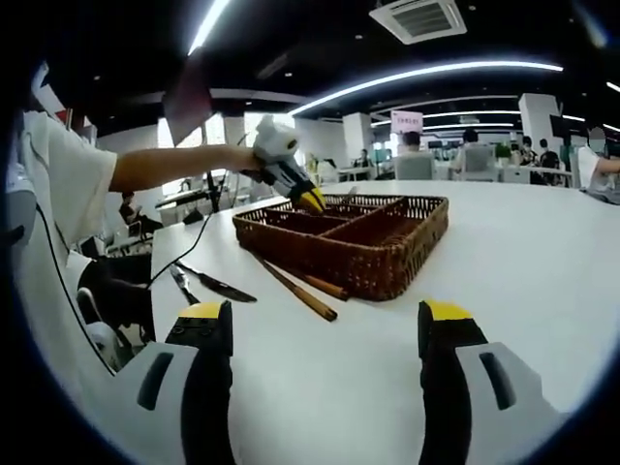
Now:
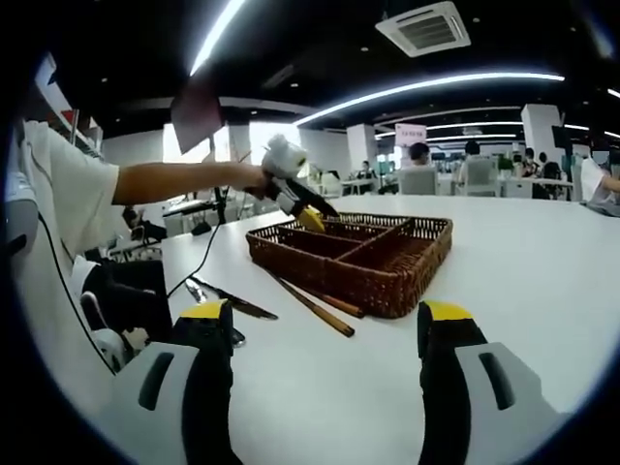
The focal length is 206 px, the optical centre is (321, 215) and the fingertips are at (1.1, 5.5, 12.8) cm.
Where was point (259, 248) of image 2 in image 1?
[245, 231]
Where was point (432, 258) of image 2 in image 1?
[426, 234]
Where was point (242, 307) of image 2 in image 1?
[222, 291]
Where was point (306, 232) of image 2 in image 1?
[293, 213]
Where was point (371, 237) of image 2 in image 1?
[360, 215]
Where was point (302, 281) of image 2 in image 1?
[285, 262]
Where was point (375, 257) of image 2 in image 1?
[363, 235]
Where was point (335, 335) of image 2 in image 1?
[317, 319]
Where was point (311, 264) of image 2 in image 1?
[295, 243]
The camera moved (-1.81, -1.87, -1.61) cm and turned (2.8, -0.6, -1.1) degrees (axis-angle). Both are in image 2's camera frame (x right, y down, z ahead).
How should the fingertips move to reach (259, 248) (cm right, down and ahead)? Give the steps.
In image 1: (245, 231)
Lens distortion: too large to triangulate
Depth: about 36.5 cm
Right of the camera: about -11.5 cm
Down from the camera: about 6.2 cm
Offset = (right, down, depth) - fingertips = (-11.5, 6.2, 36.5) - (1.1, 5.5, 12.8) = (-12.6, 0.7, 23.7) cm
Between the fingers? no
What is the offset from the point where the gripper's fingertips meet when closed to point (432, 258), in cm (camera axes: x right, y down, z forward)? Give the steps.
In image 1: (426, 234)
Lens distortion: too large to triangulate
Depth: about 22.6 cm
Right of the camera: about 13.9 cm
Down from the camera: about 5.4 cm
Offset = (right, down, depth) - fingertips = (13.9, 5.4, 22.6) - (1.1, 5.5, 12.8) = (12.8, -0.1, 9.8) cm
Between the fingers? no
